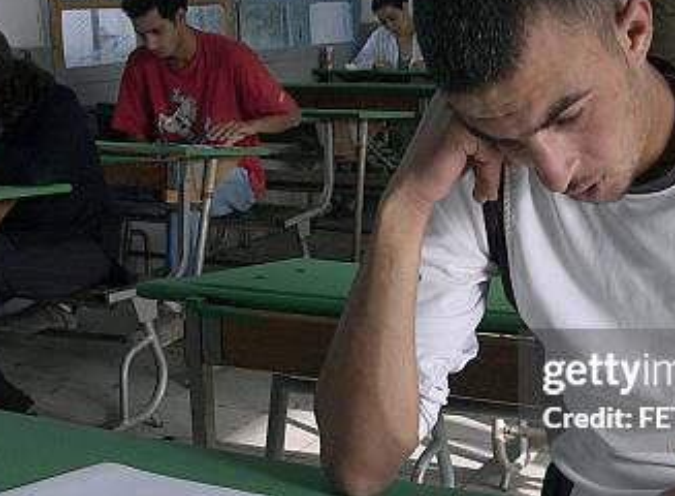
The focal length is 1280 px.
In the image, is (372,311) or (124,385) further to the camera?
(124,385)

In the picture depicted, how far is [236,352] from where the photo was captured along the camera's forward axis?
2.22 metres

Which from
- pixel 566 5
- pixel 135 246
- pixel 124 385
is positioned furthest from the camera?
pixel 135 246

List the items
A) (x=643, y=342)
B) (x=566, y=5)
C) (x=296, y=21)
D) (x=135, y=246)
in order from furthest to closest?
1. (x=296, y=21)
2. (x=135, y=246)
3. (x=643, y=342)
4. (x=566, y=5)

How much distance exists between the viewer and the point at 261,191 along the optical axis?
481 centimetres

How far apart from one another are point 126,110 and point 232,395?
1.34 meters

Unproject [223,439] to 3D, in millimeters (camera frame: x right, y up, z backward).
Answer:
(-313, -528, -3575)

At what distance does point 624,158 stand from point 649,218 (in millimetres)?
83

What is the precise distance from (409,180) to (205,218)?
262cm

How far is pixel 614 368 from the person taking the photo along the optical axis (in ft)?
4.00

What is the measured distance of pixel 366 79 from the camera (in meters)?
7.16

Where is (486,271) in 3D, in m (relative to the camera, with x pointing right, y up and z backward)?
(0.16, -0.02, -1.34)

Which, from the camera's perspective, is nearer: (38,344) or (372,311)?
(372,311)

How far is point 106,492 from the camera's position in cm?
116

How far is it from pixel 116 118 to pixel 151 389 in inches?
46.8

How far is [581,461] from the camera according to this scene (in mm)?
1257

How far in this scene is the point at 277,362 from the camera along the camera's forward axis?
2161mm

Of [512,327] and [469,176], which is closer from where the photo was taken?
[469,176]

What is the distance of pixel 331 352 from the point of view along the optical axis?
1.29 meters

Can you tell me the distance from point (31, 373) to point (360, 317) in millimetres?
3284

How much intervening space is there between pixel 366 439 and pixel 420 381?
0.14 meters

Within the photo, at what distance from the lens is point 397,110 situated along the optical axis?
19.4ft

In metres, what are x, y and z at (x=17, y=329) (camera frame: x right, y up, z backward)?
(-0.88, -0.22, -3.58)
